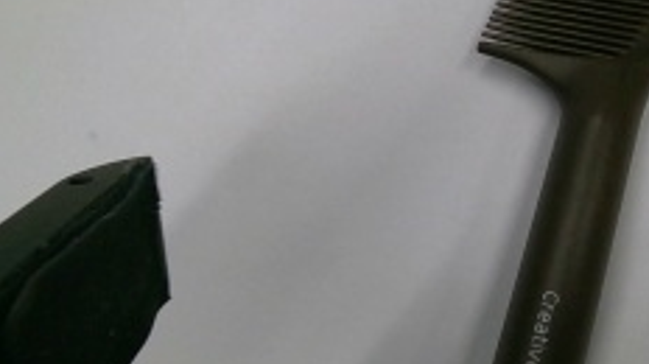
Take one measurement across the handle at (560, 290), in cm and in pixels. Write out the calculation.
True size ≈ 1.8 cm
Endpoints: (519, 280), (598, 300)
Size in pixels = √((598 - 519)² + (300 - 280)²) = 81 px
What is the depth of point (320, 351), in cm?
14.6
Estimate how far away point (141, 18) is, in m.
0.18
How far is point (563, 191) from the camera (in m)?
0.14
